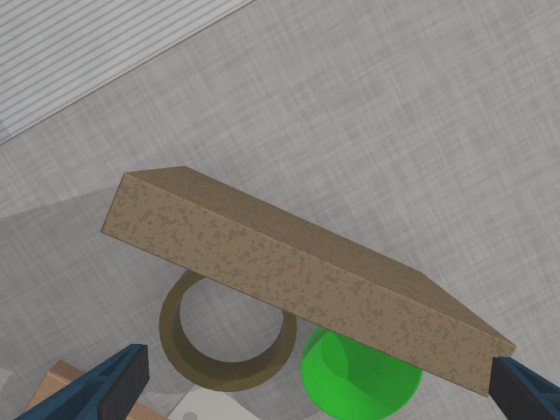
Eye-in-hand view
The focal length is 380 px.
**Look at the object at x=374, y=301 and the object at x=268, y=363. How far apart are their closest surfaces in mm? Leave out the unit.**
12

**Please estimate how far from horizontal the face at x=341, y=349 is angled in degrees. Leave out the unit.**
0

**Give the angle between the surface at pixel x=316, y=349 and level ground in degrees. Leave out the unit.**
55

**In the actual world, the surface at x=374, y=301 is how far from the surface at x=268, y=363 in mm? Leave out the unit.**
129

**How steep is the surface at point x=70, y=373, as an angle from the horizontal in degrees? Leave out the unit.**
90

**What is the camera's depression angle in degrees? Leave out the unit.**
82

